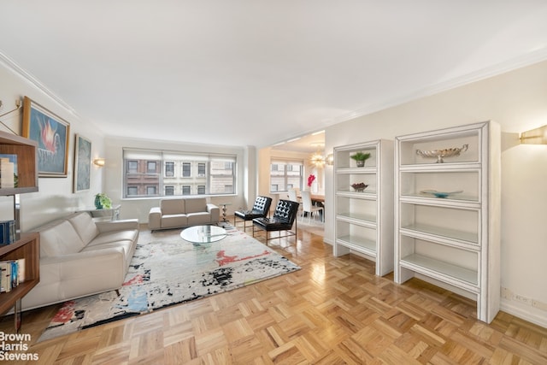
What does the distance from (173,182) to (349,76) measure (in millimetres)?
5777

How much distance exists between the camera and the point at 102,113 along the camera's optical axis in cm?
361

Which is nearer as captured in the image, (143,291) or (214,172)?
(143,291)

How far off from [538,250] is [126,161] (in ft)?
25.1

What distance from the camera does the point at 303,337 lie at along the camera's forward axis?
1.73 metres

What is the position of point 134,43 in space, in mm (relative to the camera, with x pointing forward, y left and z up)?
(1740, 1165, 1169)

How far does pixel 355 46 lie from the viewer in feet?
5.85

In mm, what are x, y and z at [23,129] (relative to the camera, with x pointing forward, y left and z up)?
(2230, 2688, 570)

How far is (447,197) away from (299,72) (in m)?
2.13

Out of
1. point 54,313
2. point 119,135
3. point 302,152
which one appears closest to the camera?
point 54,313

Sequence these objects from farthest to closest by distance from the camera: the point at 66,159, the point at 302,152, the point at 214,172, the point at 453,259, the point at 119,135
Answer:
the point at 302,152 > the point at 214,172 > the point at 119,135 > the point at 66,159 > the point at 453,259

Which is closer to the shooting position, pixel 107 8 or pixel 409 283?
pixel 107 8

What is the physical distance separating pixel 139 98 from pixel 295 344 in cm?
349

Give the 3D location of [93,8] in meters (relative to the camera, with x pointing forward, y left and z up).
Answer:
(1.39, 1.20, 1.16)

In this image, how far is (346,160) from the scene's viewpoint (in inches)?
142

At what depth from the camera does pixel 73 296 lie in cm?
204

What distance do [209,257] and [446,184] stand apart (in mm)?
3457

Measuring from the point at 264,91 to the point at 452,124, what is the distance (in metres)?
2.29

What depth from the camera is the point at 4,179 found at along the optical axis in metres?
1.53

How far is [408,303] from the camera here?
221 cm

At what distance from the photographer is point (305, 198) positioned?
569cm

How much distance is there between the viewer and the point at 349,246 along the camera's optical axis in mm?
3291

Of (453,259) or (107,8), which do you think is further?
(453,259)
